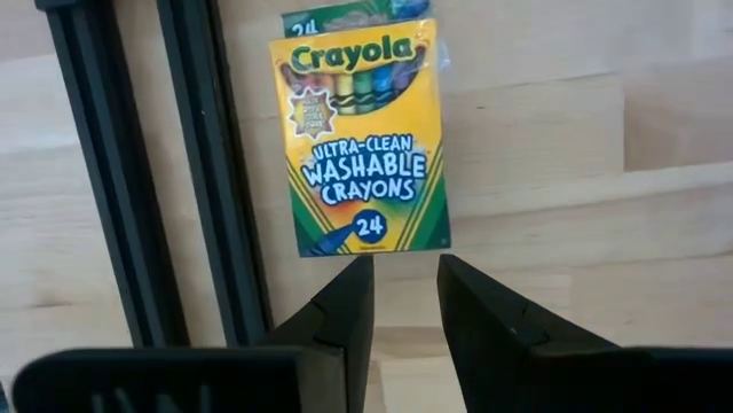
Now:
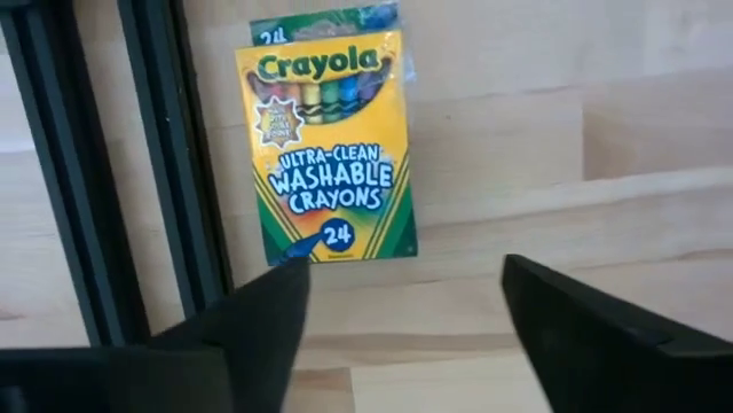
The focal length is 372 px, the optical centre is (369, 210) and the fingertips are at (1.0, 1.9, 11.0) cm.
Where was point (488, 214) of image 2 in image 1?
[524, 206]
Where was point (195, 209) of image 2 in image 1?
[229, 201]
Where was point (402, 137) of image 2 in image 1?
[436, 126]
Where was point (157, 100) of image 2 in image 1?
[193, 93]
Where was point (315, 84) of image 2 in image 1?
[348, 74]
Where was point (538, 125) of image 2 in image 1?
[577, 114]
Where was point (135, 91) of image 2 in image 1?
[172, 85]
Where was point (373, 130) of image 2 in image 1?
[407, 120]
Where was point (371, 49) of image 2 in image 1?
[405, 38]
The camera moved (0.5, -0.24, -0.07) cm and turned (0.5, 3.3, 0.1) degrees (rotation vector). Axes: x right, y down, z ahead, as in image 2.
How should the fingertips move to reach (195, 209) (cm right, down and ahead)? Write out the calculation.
Match in image 1: (229, 201)
Lens distortion: small
With the camera's turn undone = (229, 201) rotated by (-0.5, -3.3, -0.1) degrees = (204, 204)
Parallax in x = 204 − 195 = 9 px, too small to triangulate
Depth by eye ≈ 18.7 cm
Right of the camera = (x − centre x) × depth / focal length = (195 − 369) × 18.7 / 372 = -8.7 cm
Down from the camera = (y − centre y) × depth / focal length = (209 − 210) × 18.7 / 372 = -0.1 cm
From the fingertips = (right, down, depth) − fingertips = (-8.7, -0.1, 18.7) − (1.0, 1.9, 11.0) = (-9.7, -2.0, 7.7) cm
Would the fingertips close on that exact spot? no
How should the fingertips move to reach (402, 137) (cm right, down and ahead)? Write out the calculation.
Match in image 1: (436, 126)
Lens distortion: small
With the camera's turn undone = (436, 126) rotated by (-0.5, -3.3, -0.1) degrees = (414, 130)
Parallax in x = 414 − 402 = 12 px
Pixels from centre = 414 − 369 = 45 px
Depth = (focal length × move right − pixels from centre × move ahead) / parallax = (372 × 0.5 − 45 × (-0.07)) / 12 = (186 − (-3.15)) / 12 = 189.15 / 12 = 15.8 cm
Right of the camera = (x − centre x) × depth / focal length = (402 − 369) × 15.8 / 372 = 1.4 cm
Down from the camera = (y − centre y) × depth / focal length = (137 − 210) × 15.8 / 372 = -3.1 cm
From the fingertips = (right, down, depth) − fingertips = (1.4, -3.1, 15.8) − (1.0, 1.9, 11.0) = (0.4, -5.0, 4.8) cm
Would the fingertips close on that exact spot? no
